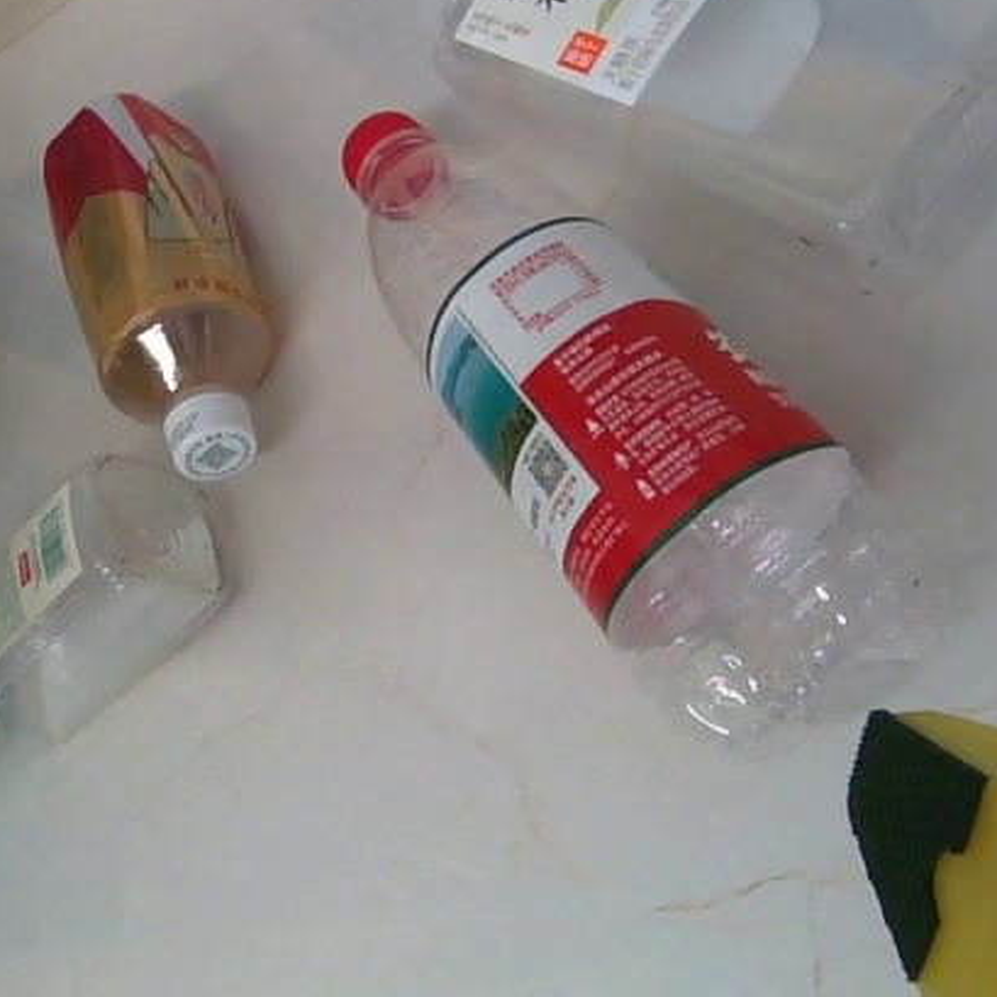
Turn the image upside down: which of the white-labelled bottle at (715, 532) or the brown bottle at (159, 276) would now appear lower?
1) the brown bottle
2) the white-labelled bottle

1

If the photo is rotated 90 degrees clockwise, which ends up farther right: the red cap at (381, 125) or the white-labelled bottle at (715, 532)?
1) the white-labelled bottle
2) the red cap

2

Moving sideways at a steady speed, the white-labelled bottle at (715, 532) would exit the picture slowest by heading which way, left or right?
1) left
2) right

1

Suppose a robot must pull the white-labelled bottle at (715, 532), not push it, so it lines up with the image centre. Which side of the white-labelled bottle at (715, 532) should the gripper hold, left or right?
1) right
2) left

2

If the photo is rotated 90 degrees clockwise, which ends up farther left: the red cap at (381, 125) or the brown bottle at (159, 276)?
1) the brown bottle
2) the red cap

1

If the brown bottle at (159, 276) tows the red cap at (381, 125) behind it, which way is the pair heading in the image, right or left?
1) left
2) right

1

